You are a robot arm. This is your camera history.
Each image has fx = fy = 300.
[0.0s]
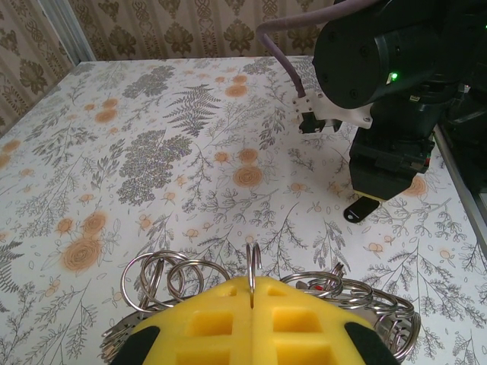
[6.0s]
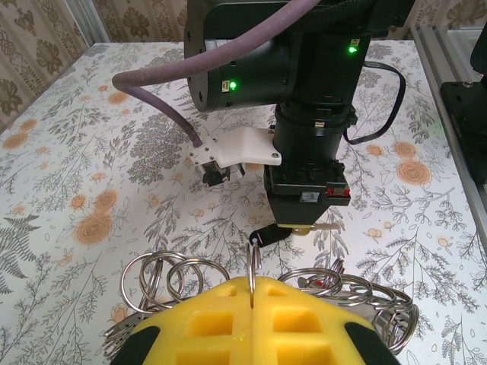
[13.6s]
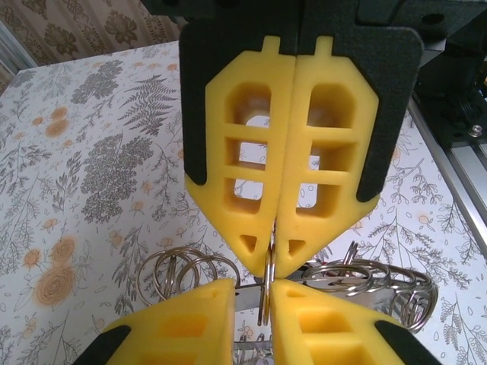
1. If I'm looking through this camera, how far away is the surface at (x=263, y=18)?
67 millimeters
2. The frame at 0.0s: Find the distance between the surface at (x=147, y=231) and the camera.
355 millimeters
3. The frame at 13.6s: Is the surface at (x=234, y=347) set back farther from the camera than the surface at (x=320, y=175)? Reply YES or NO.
YES
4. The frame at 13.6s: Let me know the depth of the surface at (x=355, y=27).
65 millimeters
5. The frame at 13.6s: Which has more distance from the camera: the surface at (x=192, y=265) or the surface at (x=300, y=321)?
the surface at (x=192, y=265)
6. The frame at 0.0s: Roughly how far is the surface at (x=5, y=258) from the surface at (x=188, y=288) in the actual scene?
231 millimeters
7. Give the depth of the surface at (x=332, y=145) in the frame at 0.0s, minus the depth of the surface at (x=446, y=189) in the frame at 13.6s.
115 millimeters
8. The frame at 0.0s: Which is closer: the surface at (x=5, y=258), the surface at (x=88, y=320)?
the surface at (x=88, y=320)
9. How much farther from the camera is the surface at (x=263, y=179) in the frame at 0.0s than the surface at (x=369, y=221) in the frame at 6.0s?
62 millimeters
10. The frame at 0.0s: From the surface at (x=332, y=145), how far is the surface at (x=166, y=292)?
291 millimeters
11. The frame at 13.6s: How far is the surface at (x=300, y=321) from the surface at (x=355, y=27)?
68 millimeters
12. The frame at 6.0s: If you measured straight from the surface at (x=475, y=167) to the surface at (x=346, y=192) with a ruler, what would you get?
231 millimeters
